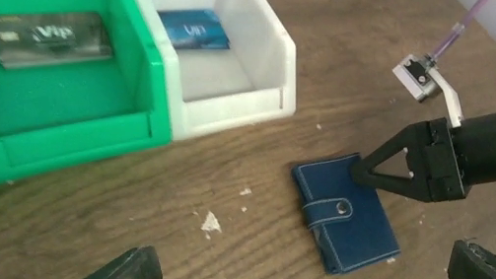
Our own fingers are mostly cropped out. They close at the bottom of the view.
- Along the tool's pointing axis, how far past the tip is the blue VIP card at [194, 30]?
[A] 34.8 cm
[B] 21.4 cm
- A
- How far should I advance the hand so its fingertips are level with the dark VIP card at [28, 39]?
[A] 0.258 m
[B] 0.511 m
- A
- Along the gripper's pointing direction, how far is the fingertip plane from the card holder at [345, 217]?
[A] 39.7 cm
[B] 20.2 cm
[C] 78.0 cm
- B
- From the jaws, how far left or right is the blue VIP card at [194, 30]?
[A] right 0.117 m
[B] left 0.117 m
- B
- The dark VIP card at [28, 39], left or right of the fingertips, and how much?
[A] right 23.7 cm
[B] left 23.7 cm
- B
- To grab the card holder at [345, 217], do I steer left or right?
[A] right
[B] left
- A
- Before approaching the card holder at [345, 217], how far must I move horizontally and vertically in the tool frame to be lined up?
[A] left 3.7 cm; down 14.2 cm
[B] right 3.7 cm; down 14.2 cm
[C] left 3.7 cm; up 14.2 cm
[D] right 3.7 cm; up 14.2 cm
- B
